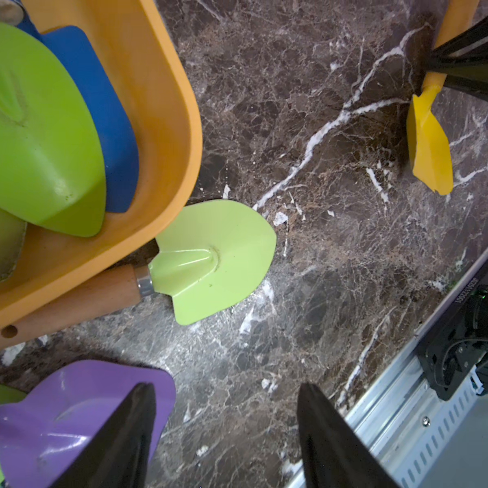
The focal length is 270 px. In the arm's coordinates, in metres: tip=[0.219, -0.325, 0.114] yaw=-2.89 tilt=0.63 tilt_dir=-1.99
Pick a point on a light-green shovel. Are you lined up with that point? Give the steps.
Light-green shovel: pixel (216, 258)
Where the gripper would land if it went straight down: (164, 323)
Gap right in the picture: about 0.033 m
Gap up in the picture: about 0.042 m
Picture right, in the arm's axes = (cos(yaw), sin(yaw)) = (cos(-2.89), sin(-2.89)) = (-0.969, -0.249)
Picture up, in the arm's axes = (-sin(yaw), cos(yaw)) = (0.249, -0.969)
Move = gap right * picture right + gap up * picture up = 0.033 * (-0.969, -0.249) + 0.042 * (0.249, -0.969) = (-0.022, -0.049) m
Target = tip + move = (0.219, -0.325) + (-0.022, -0.049) = (0.197, -0.374) m
Distance to move = sqrt((-0.022)^2 + (-0.049)^2) = 0.054 m
Lined up (within 0.02 m)? 0.054 >= 0.02, so no
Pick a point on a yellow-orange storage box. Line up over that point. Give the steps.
Yellow-orange storage box: pixel (177, 127)
Where the gripper would land if it went straight down: (164, 323)
Gap right in the picture: about -0.005 m (measured parallel to the ground, though from here the point appears right of the landing spot)
Gap up in the picture: about 0.104 m
Picture right, in the arm's axes = (cos(yaw), sin(yaw)) = (cos(-2.89), sin(-2.89)) = (-0.969, -0.249)
Picture up, in the arm's axes = (-sin(yaw), cos(yaw)) = (0.249, -0.969)
Move = gap right * picture right + gap up * picture up = -0.005 * (-0.969, -0.249) + 0.104 * (0.249, -0.969) = (0.031, -0.100) m
Target = tip + move = (0.219, -0.325) + (0.031, -0.100) = (0.250, -0.425) m
Distance to move = sqrt(0.031^2 + (-0.100)^2) = 0.105 m
Lined up before the move (within 0.02 m)? 0.105 >= 0.02, so no
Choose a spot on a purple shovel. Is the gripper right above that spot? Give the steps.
Purple shovel: pixel (63, 414)
Where the gripper would land if it went straight down: (164, 323)
Gap right in the picture: about -0.057 m
Gap up in the picture: about -0.033 m
Picture right, in the arm's axes = (cos(yaw), sin(yaw)) = (cos(-2.89), sin(-2.89)) = (-0.969, -0.249)
Picture up, in the arm's axes = (-sin(yaw), cos(yaw)) = (0.249, -0.969)
Move = gap right * picture right + gap up * picture up = -0.057 * (-0.969, -0.249) + (-0.033) * (0.249, -0.969) = (0.047, 0.046) m
Target = tip + move = (0.219, -0.325) + (0.047, 0.046) = (0.266, -0.279) m
Distance to move = sqrt(0.047^2 + 0.046^2) = 0.066 m
Lined up (within 0.02 m)? 0.066 >= 0.02, so no
